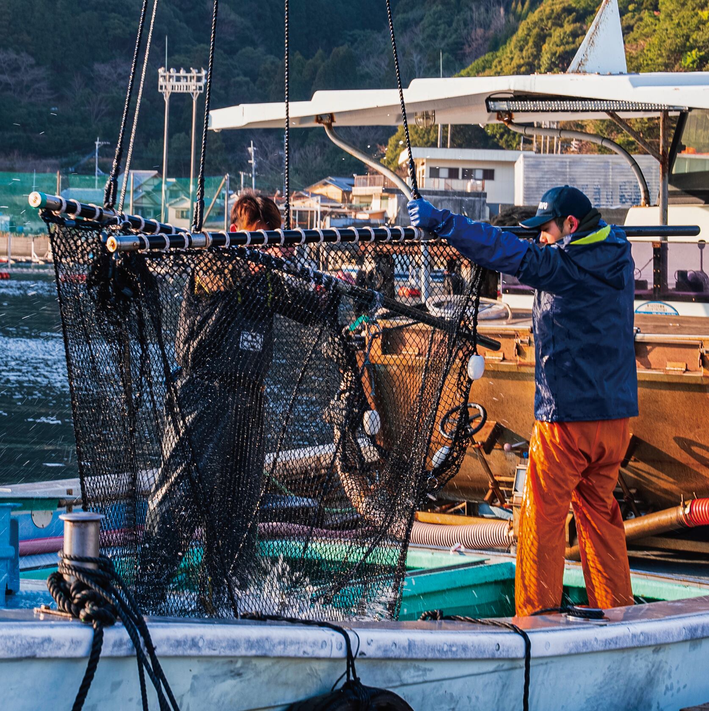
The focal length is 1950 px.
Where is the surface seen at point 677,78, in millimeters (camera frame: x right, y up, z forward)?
(2426, 2082, 14614)

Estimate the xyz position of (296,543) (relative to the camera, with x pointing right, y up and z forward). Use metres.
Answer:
(-0.24, -0.79, 8.13)

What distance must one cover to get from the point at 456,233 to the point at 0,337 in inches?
2111

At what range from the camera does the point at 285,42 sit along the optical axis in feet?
26.6

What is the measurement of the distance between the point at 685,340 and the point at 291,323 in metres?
4.95

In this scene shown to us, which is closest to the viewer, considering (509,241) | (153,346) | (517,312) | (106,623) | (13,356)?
(106,623)

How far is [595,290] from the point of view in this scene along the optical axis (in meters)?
8.58

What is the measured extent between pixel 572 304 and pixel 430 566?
3705 millimetres

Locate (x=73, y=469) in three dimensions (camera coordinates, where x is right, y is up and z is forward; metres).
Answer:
(-3.93, -1.60, 27.25)

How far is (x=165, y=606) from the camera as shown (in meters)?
7.09

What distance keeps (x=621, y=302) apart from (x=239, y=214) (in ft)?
5.80

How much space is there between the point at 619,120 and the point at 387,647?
1144 cm

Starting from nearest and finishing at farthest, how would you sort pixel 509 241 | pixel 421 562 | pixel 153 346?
1. pixel 153 346
2. pixel 509 241
3. pixel 421 562

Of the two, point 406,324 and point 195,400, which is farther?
point 406,324

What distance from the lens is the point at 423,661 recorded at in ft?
20.7

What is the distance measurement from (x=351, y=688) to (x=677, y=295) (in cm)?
971

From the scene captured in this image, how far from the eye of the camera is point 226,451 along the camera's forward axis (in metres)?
7.42

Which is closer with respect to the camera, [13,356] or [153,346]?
[153,346]

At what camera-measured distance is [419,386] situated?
345 inches

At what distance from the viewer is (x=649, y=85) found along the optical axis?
14241 millimetres

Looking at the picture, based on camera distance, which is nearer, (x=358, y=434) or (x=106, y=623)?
(x=106, y=623)

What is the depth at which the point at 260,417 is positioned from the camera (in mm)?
7616

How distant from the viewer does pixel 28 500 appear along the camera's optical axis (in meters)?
11.5
